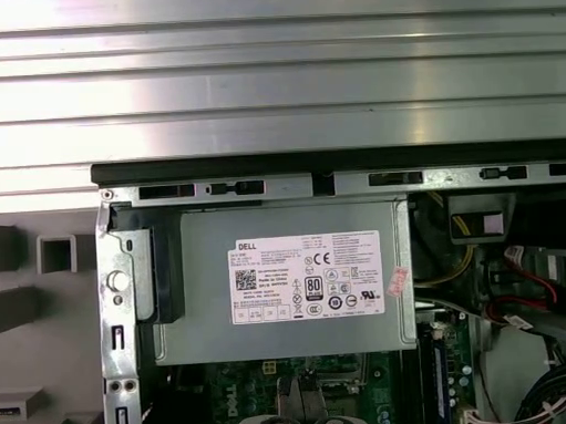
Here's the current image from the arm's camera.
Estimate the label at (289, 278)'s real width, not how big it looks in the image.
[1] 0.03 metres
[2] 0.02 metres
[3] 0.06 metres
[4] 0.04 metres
[4]

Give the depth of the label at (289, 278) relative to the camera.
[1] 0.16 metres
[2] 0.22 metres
[2]

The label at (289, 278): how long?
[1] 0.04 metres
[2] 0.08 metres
[2]

